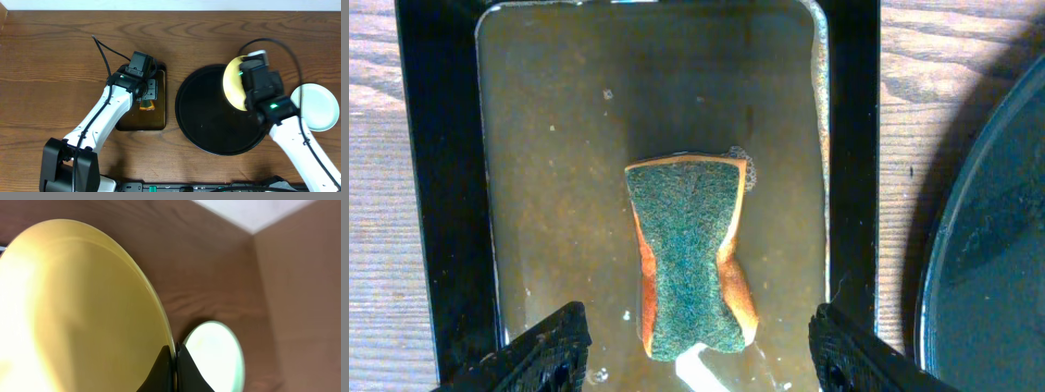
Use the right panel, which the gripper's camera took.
### What lateral offset separates the round tray seen at (991,239) from the gripper's fingertips? Report lengths in centimeters.
15.3cm right

### How far must the end effector travel sideways and vertically to aim directly at the small dark rectangular tray seen at (436,218)? Report lengths in centimeters.
10.8cm left and 0.1cm up

### Advance the TCP 9cm along its approach direction: would it remain short of the small dark rectangular tray seen at (436,218)?
no

### How far is the round tray seen at (991,239) beyond where the jaws currently end, along the gripper axis? Report lengths in centimeters.
8.4cm

